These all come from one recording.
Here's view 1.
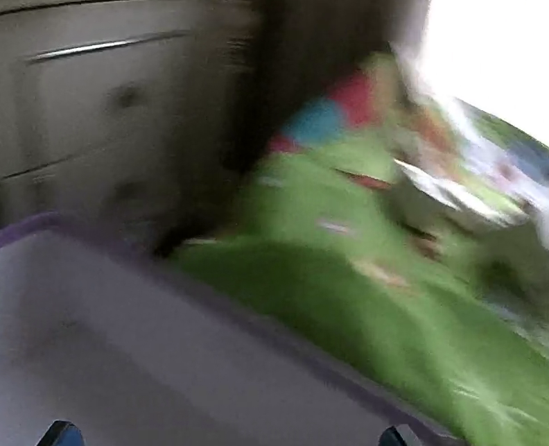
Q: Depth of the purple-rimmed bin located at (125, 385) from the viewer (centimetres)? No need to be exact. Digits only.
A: 29
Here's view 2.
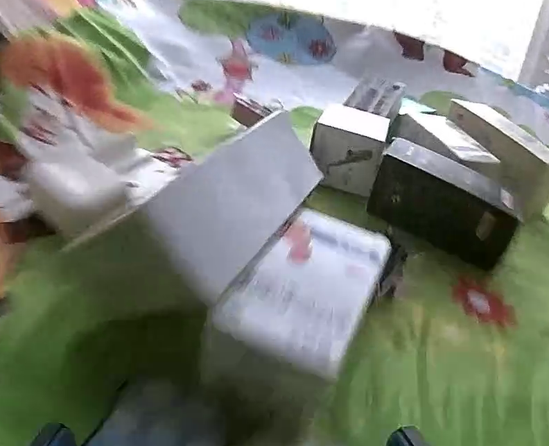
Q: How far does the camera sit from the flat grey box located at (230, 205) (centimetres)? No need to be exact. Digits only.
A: 13
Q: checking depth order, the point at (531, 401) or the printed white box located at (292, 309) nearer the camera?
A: printed white box located at (292, 309)
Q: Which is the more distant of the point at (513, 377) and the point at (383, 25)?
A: point at (383, 25)
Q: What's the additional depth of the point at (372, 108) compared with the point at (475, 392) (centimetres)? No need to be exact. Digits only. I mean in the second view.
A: 14
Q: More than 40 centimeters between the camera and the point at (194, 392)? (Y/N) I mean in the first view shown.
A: N.
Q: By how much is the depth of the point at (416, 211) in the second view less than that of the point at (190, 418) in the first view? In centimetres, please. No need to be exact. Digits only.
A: 4
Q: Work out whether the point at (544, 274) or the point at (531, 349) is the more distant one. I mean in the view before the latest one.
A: point at (544, 274)
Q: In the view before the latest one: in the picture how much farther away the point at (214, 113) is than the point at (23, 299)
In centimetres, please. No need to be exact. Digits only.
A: 28
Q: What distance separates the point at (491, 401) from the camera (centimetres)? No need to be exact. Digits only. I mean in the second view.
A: 15
